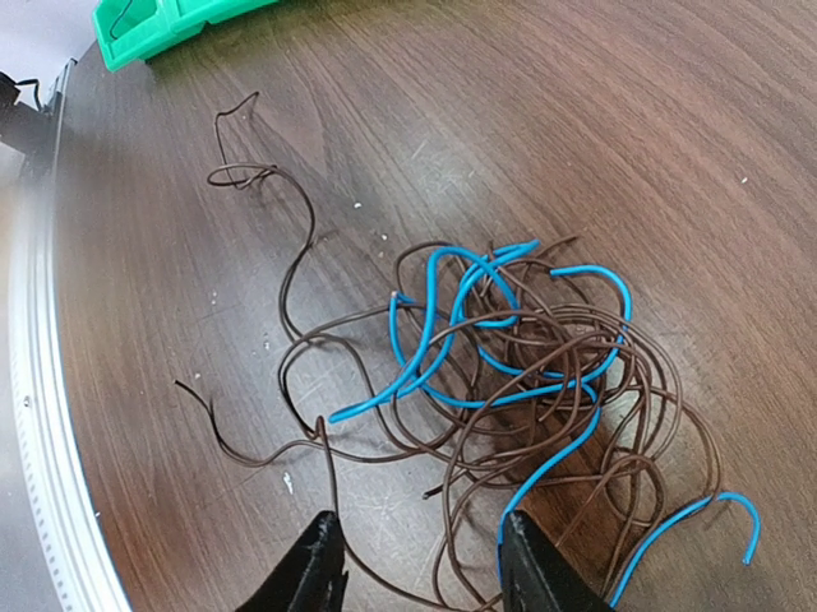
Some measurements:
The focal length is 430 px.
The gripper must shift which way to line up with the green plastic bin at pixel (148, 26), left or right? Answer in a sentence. The lateral correction needed for the green plastic bin at pixel (148, 26) is to the left.
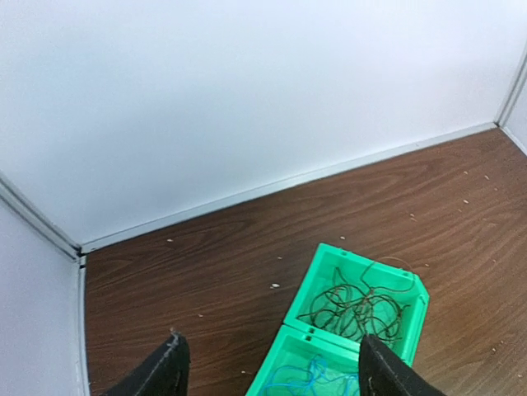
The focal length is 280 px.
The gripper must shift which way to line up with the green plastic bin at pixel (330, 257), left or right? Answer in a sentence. The lateral correction needed for the green plastic bin at pixel (330, 257) is to the right.
